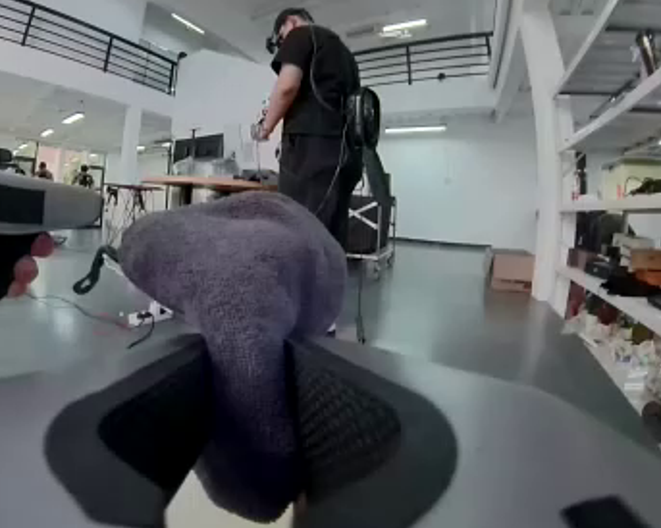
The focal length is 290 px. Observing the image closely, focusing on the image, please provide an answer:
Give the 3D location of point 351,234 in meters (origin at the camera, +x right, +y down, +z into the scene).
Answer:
(0.205, -0.278, 2.817)

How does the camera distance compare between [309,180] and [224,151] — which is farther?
[224,151]

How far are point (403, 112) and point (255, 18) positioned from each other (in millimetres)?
4893

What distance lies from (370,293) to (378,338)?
0.792 m

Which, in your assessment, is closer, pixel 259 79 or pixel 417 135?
pixel 259 79

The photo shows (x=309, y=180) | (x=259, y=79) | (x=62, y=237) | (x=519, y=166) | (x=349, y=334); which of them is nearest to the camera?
(x=309, y=180)

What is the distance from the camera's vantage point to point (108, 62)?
3.267m

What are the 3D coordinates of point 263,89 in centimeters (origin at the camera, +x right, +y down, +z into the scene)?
(-94.0, -266.0, 383.0)

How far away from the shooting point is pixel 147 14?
12.692ft

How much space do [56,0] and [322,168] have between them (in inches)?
224.02

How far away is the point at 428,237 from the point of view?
572.4 cm

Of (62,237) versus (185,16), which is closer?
(62,237)

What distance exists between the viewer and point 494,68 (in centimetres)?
334.4

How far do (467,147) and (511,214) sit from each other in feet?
4.732

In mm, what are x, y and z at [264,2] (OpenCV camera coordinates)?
(-1217, -6150, 5021)

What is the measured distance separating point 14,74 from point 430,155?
738.7cm

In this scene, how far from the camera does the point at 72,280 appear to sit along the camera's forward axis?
151.9 cm

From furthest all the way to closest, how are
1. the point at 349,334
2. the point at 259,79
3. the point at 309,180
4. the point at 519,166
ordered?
the point at 519,166 > the point at 259,79 > the point at 349,334 > the point at 309,180

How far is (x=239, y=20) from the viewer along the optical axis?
533.0 centimetres

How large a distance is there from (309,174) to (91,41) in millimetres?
5438

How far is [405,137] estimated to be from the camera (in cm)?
550.3

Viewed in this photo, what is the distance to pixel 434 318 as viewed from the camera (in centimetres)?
186.0

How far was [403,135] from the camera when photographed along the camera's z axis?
550.9 cm
